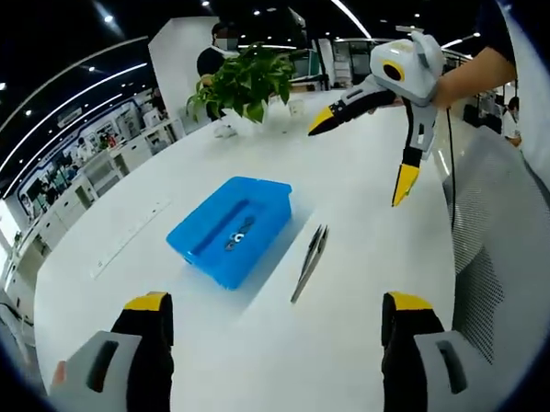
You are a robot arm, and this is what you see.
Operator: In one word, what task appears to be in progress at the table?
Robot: Manipulation
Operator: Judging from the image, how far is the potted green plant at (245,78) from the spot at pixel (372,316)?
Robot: approx. 612 mm
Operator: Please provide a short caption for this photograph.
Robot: Grippers above a white table with a blue tray and tweezers
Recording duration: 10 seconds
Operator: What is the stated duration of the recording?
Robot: 10 seconds
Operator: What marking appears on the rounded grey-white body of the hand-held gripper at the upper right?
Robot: A yellow ring with a dark centre
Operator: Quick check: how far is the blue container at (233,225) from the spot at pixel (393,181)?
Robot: approx. 307 mm
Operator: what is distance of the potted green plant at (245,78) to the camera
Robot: approx. 474 mm
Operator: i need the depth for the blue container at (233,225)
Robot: approx. 313 mm
